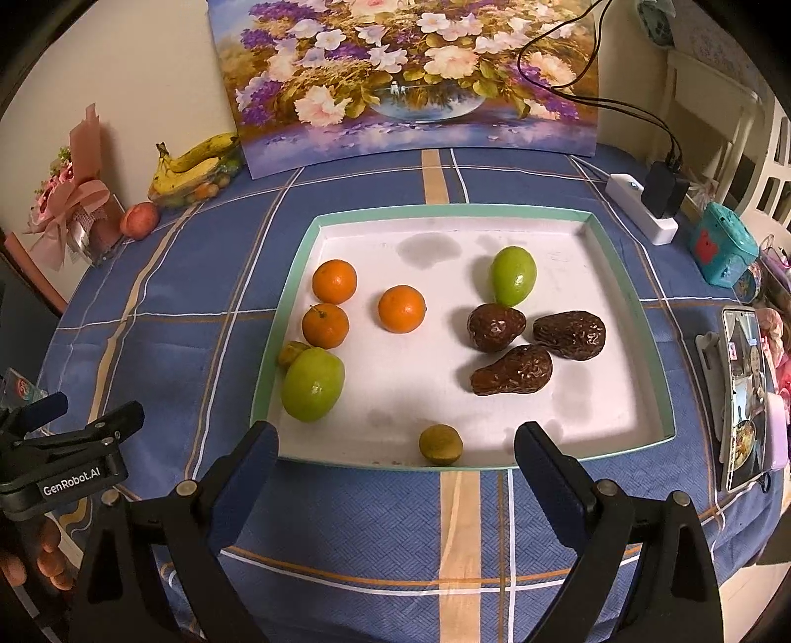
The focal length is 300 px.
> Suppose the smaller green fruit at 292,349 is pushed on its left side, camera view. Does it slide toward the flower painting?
yes
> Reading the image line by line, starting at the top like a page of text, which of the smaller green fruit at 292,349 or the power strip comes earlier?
the power strip
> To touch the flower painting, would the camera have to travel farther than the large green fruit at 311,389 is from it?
yes
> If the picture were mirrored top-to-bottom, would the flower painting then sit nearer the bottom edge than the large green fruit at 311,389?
yes
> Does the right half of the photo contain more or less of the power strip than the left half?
more
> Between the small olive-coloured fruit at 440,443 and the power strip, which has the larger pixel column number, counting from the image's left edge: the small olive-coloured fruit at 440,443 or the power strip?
the power strip
